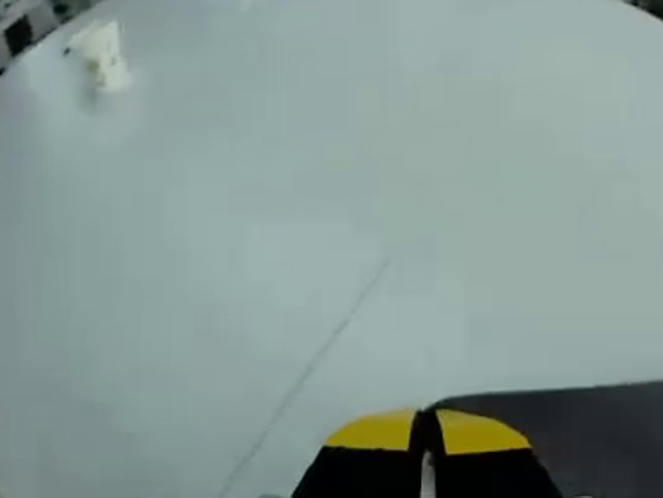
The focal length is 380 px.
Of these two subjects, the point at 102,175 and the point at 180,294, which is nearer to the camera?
the point at 180,294

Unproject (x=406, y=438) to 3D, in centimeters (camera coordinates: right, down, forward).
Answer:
(1.7, 5.0, 8.8)

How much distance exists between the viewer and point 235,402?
0.545 feet

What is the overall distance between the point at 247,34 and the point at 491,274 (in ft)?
1.306

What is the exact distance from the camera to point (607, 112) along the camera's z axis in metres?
0.266

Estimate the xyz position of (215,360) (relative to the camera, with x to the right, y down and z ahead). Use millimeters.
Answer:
(-61, 55, 180)

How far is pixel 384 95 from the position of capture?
0.291 m

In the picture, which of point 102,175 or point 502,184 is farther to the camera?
point 102,175

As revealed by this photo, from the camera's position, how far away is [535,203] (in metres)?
0.212

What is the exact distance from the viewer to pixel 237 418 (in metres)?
0.162

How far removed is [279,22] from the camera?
415 mm

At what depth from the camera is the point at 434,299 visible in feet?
0.605

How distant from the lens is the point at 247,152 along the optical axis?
0.871ft

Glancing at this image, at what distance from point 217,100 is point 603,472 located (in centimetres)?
38.3

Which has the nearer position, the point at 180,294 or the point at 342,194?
the point at 180,294

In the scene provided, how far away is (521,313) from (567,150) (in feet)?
0.499

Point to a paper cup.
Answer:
(102, 56)

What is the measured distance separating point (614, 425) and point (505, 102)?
0.261m
